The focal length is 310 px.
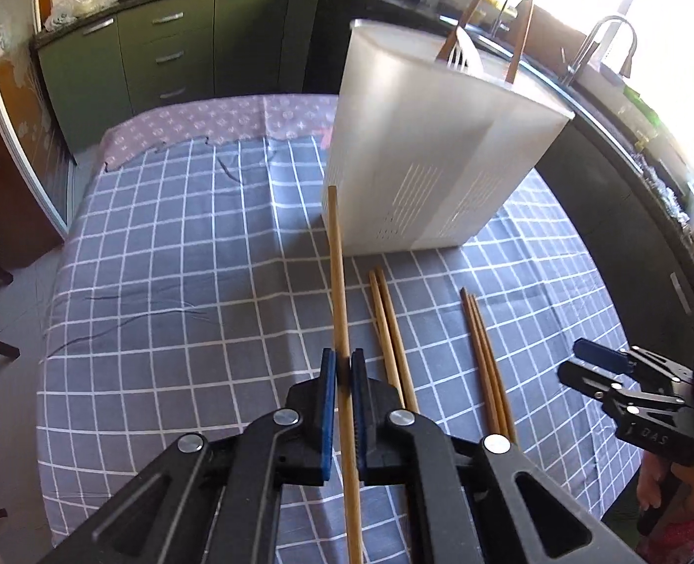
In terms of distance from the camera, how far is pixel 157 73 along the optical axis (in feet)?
3.327

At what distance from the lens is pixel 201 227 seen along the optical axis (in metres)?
0.223

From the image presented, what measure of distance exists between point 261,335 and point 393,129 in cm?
14.7

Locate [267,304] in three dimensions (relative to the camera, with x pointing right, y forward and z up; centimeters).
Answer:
(-5.4, 20.4, -1.5)

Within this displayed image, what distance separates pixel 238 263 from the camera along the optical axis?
0.704 feet

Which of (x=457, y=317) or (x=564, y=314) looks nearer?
(x=457, y=317)

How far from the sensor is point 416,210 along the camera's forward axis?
0.199m

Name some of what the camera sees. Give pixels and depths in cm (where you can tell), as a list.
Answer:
- white utensil holder (423, 158): 15.5 cm
- counter (591, 109)
- window (680, 59)

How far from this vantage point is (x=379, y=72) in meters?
0.108

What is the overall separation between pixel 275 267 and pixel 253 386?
0.087m

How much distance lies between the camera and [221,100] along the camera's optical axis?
0.320m

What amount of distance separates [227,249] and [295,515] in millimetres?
191

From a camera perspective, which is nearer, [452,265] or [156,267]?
[156,267]

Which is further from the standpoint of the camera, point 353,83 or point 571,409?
point 571,409

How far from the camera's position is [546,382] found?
0.716 feet

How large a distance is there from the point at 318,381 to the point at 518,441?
0.193m

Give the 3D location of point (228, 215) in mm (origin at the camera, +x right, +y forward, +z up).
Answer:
(-97, 234, 55)

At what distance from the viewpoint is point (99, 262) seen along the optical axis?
188 millimetres
